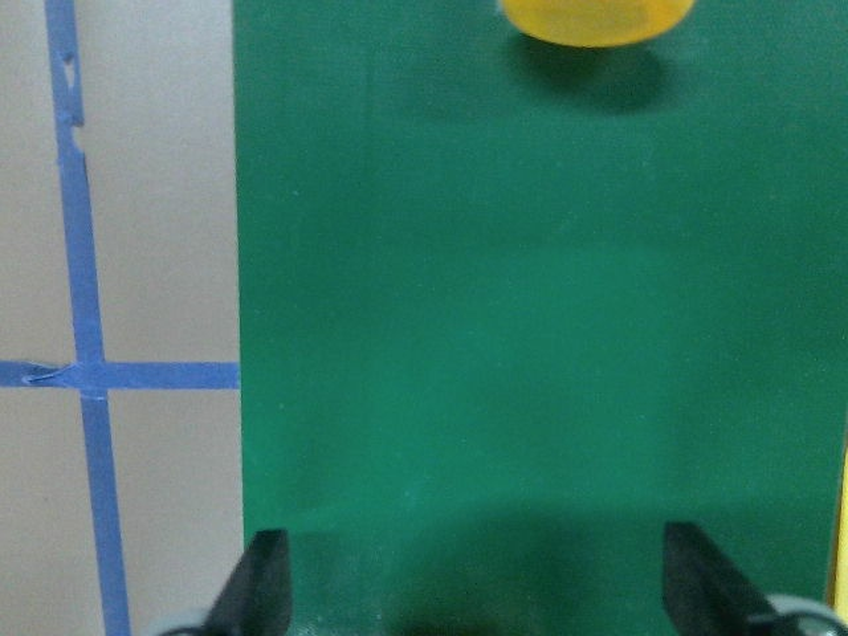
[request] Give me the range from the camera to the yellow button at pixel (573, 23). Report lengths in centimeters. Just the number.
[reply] 13.3
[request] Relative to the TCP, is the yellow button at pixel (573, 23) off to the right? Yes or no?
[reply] Yes.
